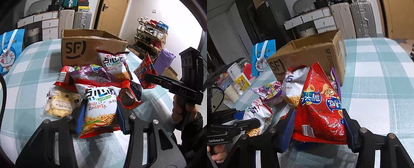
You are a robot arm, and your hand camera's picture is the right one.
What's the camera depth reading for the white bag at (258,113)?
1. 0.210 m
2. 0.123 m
1. 0.210 m
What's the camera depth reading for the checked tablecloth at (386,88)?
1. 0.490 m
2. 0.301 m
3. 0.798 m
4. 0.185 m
4. 0.185 m
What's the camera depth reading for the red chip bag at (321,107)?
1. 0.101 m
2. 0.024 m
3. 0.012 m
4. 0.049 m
1. 0.101 m
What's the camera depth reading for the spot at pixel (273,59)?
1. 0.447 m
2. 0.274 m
2. 0.274 m
